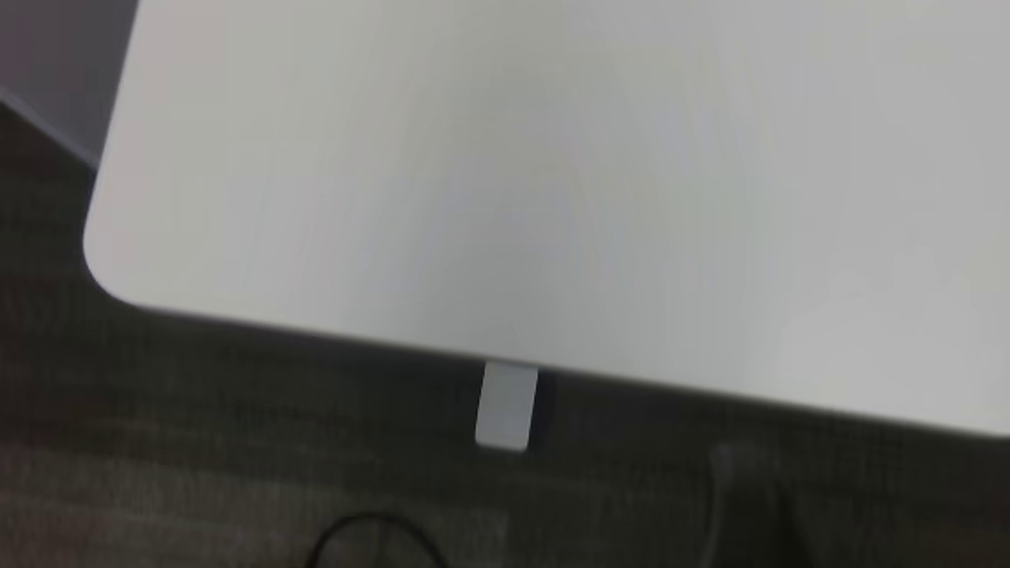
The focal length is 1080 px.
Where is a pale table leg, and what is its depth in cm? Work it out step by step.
Position in the image: (508, 384)
Edge pixels: (479, 402), (533, 410)
Size in the image = sqrt((533 - 479)^2 + (410 - 402)^2) = 55 px
Real size ≈ 6.1 cm
Distance = focal length * real size / size in the image = 1080 * 6.1 / 55 = 119.8 cm
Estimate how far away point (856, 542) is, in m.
1.19
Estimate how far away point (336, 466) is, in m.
1.22
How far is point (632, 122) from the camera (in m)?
0.48
